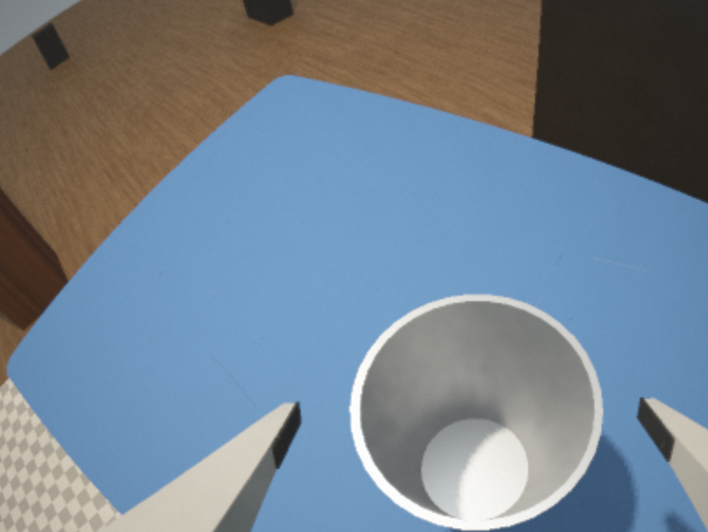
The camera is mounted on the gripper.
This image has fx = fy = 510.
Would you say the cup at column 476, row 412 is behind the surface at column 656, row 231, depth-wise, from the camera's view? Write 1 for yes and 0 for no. 0
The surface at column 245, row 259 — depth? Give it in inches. 14.8 inches
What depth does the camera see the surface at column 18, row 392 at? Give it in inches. 13.8 inches
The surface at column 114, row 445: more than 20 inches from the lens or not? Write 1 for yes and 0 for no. 0
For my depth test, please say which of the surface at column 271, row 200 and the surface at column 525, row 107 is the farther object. the surface at column 525, row 107
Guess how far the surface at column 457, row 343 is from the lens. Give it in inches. 8.5 inches
